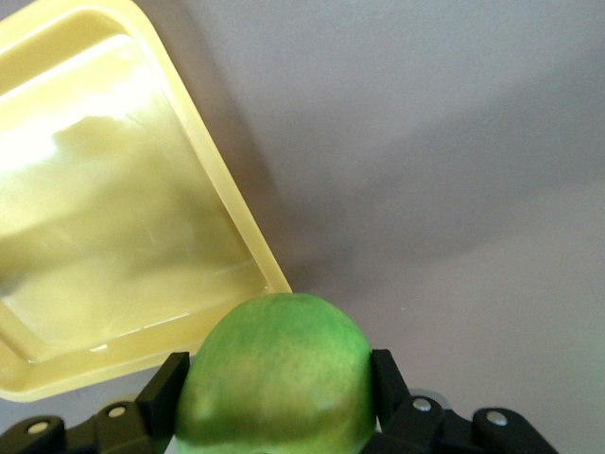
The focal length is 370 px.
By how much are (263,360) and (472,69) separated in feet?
0.717

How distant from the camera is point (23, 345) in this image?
0.364 metres

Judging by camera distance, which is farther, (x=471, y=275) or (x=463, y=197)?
(x=471, y=275)

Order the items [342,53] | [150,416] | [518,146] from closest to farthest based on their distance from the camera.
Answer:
[150,416] < [342,53] < [518,146]

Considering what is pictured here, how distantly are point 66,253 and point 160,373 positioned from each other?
0.233 meters

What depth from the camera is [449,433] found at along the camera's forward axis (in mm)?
102

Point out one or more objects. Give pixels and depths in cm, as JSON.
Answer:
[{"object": "apple", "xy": [274, 378], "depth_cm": 11.6}]

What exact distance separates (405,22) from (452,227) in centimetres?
15.0

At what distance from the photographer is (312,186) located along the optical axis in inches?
10.77

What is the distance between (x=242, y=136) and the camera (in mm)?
258

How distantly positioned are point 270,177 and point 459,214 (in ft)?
0.479

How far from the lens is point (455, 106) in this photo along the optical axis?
0.795ft

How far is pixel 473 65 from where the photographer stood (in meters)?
0.230

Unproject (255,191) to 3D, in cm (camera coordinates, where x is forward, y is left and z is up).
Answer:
(27.7, 3.7, 2.8)

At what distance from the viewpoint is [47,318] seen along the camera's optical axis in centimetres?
34.6

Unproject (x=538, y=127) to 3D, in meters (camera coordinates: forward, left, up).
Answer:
(0.245, -0.158, 0.069)

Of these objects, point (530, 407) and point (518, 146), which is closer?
point (518, 146)

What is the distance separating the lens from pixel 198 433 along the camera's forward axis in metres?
0.115
